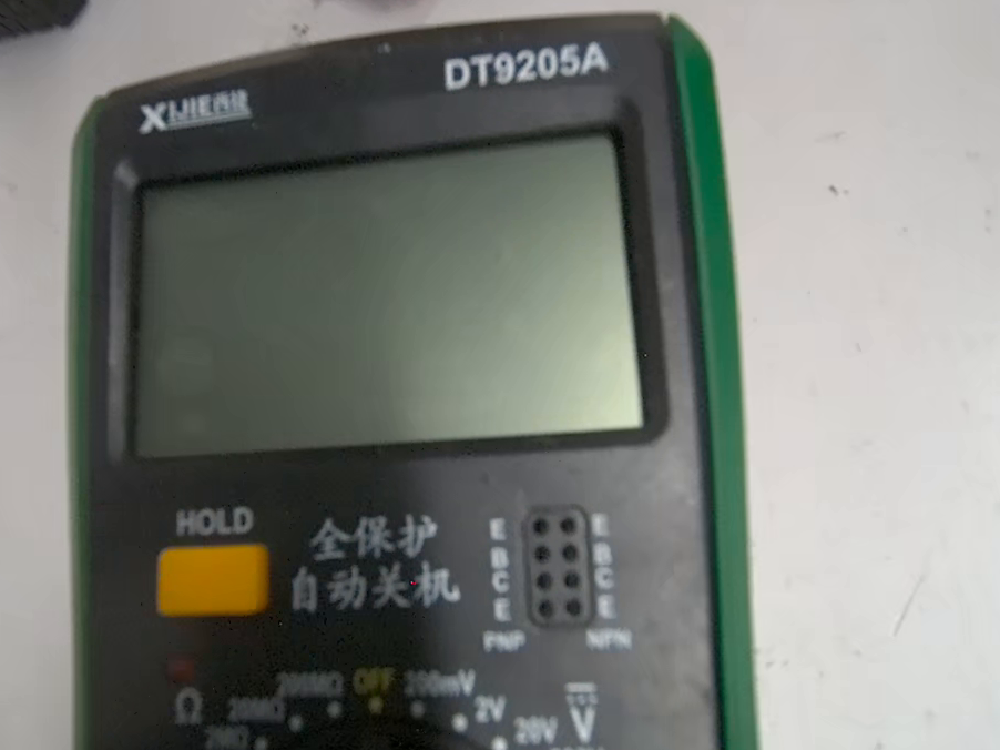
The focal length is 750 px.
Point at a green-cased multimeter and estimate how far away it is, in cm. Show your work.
Pixel: (396, 447)
Endpoints: (77, 553), (736, 552)
Apparent span = sqrt((736 - 77)^2 + (553 - 552)^2) = 659 px
Physical span ≈ 7.5 cm
Distance = focal length * physical span / apparent span = 750 * 7.5 / 659 = 8.5 cm
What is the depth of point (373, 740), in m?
0.079
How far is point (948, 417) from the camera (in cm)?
17.1
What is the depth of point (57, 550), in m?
0.273
